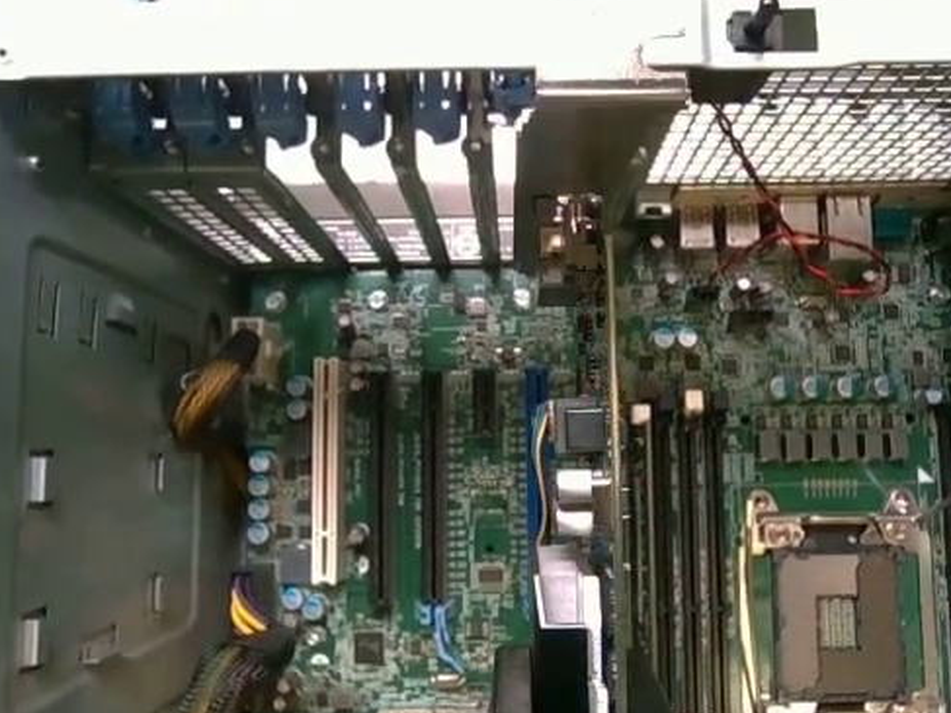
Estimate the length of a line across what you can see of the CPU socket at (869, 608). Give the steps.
Real span ≈ 6.5 cm
Opposite edges: (769, 612), (935, 607)
Span in pixels = sqrt((935 - 769)^2 + (612 - 607)^2) = 166 px
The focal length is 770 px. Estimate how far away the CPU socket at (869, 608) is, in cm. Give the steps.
Distance = focal length * real span / span in pixels = 770 * 6.5 / 166 = 30.2 cm
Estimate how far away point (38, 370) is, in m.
0.186
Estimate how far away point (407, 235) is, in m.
0.281
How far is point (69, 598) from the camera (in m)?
0.198
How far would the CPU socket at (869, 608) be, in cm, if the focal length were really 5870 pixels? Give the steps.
Distance = focal length * real span / span in pixels = 5870 * 6.5 / 166 = 229.8 cm
